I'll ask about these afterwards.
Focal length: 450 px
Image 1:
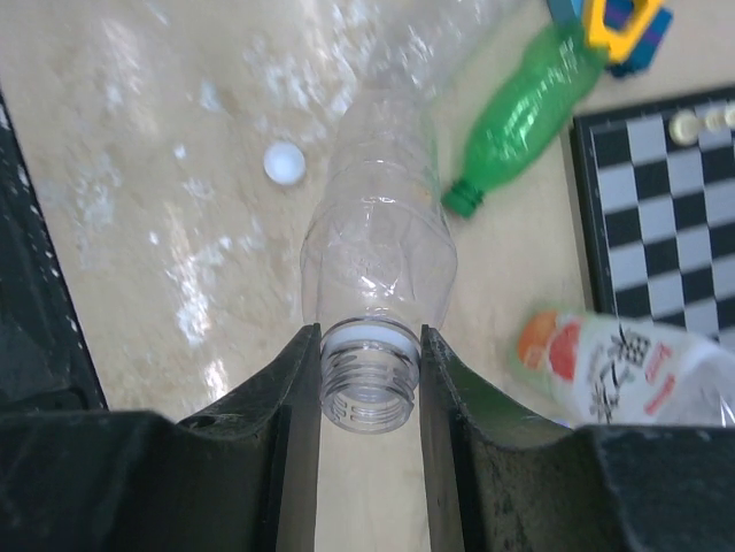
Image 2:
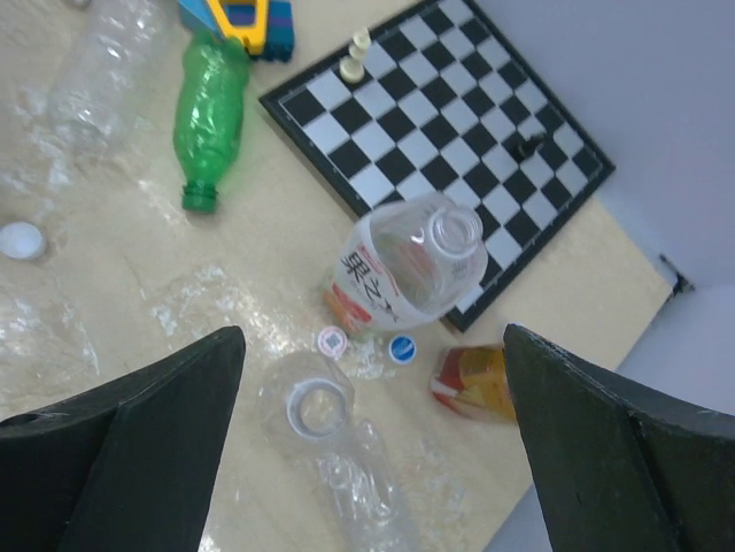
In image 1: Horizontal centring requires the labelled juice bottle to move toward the left.
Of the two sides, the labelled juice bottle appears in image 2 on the left.
